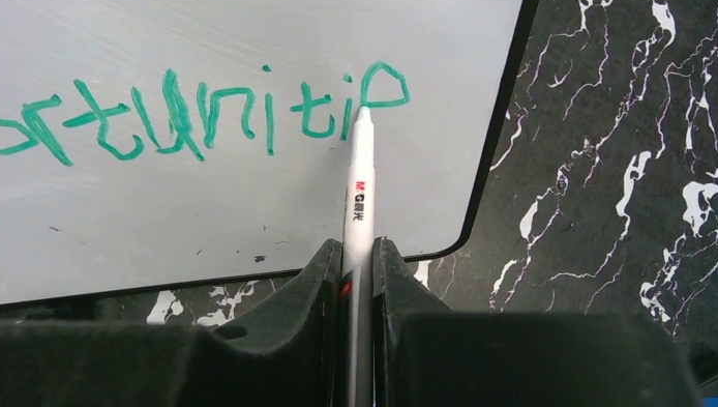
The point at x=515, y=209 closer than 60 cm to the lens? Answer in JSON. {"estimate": true}
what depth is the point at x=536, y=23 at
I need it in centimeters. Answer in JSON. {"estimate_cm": 30.7}
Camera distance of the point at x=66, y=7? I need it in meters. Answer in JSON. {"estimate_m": 0.134}
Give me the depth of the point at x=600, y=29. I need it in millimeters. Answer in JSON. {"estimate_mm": 311}
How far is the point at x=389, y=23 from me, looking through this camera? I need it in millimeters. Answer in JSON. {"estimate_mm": 147}
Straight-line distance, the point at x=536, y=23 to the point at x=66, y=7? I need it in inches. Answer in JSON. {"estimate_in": 11.1}
